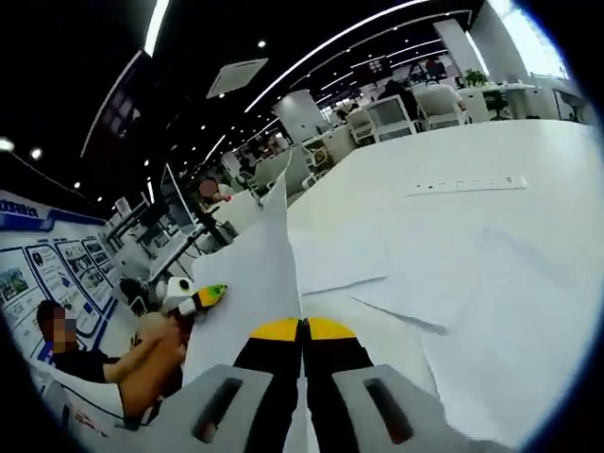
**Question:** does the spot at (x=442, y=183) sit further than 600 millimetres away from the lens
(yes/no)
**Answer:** No

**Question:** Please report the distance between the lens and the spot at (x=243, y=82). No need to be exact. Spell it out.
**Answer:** Two thousand seven hundred seventy-two millimetres

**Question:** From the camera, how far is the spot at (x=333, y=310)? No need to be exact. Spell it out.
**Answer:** Two hundred fifty-eight millimetres

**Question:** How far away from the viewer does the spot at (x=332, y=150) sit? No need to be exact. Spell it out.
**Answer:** Three thousand four hundred seventy-three millimetres

